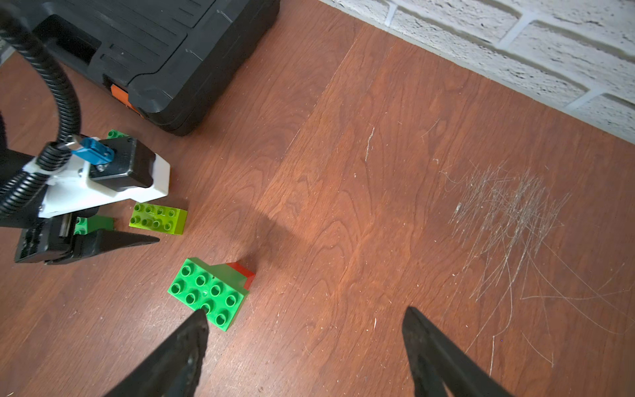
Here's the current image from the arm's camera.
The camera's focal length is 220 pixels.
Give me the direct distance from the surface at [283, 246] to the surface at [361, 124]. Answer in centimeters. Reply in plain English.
That's roughly 20.2 centimetres.
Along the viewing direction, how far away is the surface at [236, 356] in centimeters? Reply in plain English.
27.1 centimetres, roughly.
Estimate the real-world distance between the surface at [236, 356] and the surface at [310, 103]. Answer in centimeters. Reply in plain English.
Roughly 33.6 centimetres.
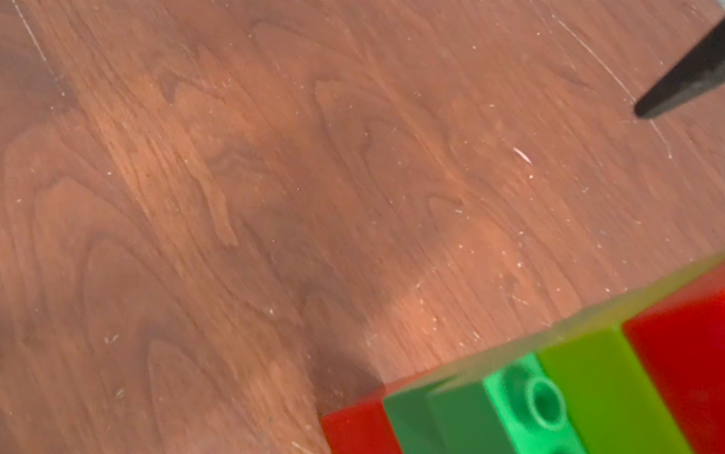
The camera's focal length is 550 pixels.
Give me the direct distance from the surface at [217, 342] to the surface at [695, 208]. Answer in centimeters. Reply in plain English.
That's roughly 31.6 centimetres.
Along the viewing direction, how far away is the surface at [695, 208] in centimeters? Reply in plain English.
37.9 centimetres, roughly.
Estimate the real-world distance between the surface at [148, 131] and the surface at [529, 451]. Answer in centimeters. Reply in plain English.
Roughly 16.1 centimetres.
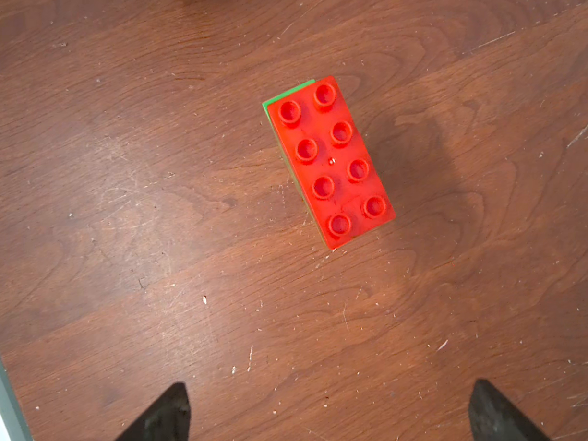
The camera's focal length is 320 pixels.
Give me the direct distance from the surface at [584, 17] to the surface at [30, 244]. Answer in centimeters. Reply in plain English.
That's roughly 49.7 centimetres.
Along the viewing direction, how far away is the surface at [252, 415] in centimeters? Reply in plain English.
27.0 centimetres, roughly.
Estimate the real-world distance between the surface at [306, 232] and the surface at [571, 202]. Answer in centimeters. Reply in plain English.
Roughly 23.4 centimetres.
